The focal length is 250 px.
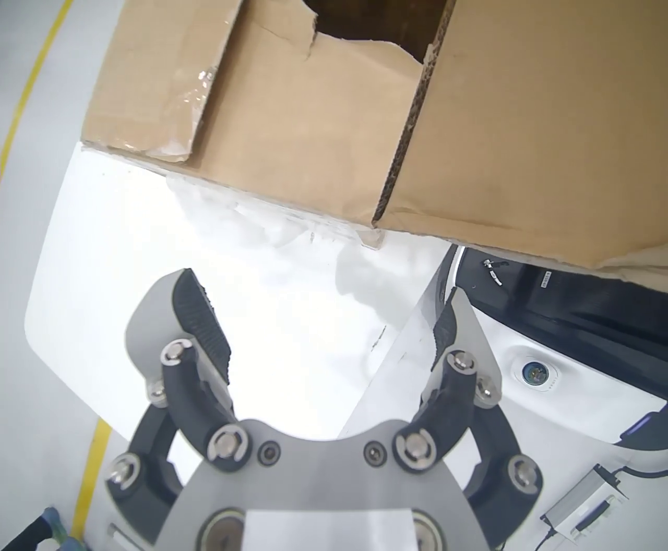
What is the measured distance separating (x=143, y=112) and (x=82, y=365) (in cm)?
45.2

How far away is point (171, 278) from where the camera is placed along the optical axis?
0.09 meters

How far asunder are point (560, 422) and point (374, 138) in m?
0.72

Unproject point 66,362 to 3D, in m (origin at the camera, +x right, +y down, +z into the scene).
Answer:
(-0.454, 0.147, 0.403)

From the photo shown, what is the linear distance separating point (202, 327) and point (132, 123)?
0.17 meters

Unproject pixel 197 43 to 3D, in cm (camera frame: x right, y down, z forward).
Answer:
(-8.4, -15.4, 15.1)

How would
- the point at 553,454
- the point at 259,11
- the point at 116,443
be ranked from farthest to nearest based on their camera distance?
the point at 116,443
the point at 553,454
the point at 259,11

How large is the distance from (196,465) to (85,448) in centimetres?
156.0

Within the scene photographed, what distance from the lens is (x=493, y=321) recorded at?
51.9 cm

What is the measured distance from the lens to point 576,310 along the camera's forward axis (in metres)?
0.51

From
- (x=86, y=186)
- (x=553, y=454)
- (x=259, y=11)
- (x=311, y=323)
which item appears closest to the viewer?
(x=259, y=11)

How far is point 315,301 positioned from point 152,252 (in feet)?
0.84

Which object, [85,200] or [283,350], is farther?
[85,200]

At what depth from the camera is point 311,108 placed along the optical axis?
0.14 meters

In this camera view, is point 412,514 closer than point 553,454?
Yes

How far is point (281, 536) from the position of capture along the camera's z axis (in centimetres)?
4.5

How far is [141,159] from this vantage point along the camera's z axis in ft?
0.56

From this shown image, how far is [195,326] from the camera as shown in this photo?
0.304ft

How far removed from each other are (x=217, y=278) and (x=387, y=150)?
284 mm

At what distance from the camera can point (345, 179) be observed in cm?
13.6

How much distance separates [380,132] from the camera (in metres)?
0.13

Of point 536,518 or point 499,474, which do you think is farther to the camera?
point 536,518

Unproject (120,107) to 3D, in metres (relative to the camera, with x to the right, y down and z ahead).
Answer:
(-0.147, -0.123, 0.166)
